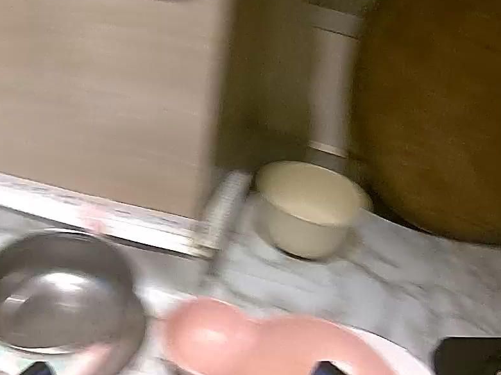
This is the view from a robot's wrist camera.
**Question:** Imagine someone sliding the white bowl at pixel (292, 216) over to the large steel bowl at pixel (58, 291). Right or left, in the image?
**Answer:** Left

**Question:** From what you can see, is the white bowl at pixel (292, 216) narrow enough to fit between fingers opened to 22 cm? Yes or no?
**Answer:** Yes

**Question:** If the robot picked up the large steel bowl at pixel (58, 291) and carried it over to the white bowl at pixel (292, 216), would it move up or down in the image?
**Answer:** Up

